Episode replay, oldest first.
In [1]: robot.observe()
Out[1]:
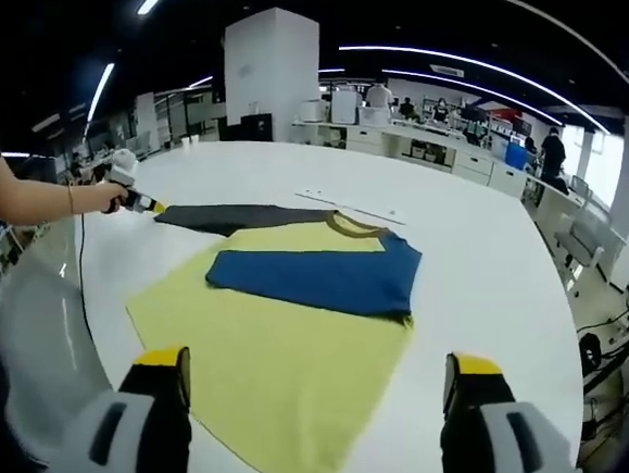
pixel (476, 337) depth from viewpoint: 0.233 m
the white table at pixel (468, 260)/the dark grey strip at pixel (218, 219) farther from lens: the dark grey strip
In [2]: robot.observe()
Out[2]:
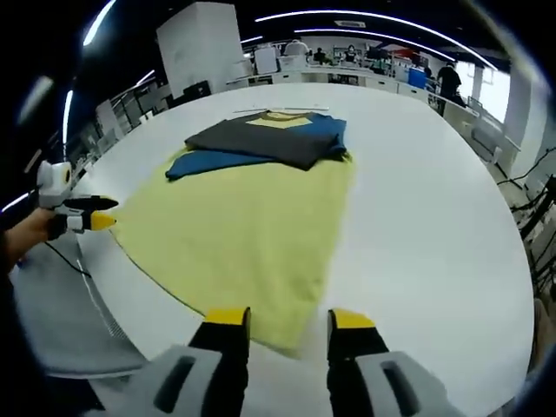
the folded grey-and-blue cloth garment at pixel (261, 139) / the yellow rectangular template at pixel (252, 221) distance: 0.186 m
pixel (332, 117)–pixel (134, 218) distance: 0.429 m
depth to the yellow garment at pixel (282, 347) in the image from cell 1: 0.239 m
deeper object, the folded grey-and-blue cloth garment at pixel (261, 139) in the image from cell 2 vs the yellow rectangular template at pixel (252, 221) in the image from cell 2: the folded grey-and-blue cloth garment
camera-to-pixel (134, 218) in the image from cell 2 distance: 0.220 m
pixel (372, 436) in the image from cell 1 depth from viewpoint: 0.150 m
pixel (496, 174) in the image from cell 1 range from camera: 1.622 m
